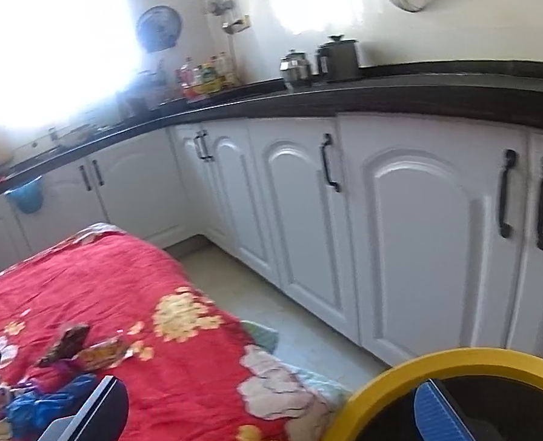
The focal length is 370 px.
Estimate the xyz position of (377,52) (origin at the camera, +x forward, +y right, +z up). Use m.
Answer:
(1.211, 0.373, 0.619)

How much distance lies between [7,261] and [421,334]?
1.71 meters

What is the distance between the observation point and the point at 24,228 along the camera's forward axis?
1.44 m

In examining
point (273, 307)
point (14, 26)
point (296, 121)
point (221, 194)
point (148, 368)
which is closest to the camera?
point (148, 368)

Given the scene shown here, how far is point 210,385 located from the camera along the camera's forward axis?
0.27 m

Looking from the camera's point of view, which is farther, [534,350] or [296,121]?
[296,121]

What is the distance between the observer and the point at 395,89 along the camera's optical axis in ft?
1.74

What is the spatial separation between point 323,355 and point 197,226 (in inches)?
42.76

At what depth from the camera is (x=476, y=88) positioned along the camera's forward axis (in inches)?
15.93

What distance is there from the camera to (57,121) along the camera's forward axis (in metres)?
1.90

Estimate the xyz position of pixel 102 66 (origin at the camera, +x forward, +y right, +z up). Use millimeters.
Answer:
(1963, -1009, 971)

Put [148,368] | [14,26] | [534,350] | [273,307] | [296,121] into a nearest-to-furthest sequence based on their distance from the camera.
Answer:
[148,368], [534,350], [296,121], [273,307], [14,26]

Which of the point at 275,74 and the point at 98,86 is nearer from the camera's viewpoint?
the point at 275,74

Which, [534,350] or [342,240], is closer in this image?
[534,350]

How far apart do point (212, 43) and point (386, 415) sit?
2.39 metres

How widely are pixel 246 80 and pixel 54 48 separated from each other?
3.956 feet

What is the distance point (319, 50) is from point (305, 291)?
83.1 centimetres

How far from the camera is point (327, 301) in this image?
1000mm

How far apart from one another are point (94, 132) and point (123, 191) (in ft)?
1.68

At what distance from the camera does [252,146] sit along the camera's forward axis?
1062 mm

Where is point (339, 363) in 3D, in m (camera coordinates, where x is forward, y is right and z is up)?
(0.982, 0.193, -0.399)

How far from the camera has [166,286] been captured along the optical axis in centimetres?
41.6

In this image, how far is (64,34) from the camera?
5.934ft
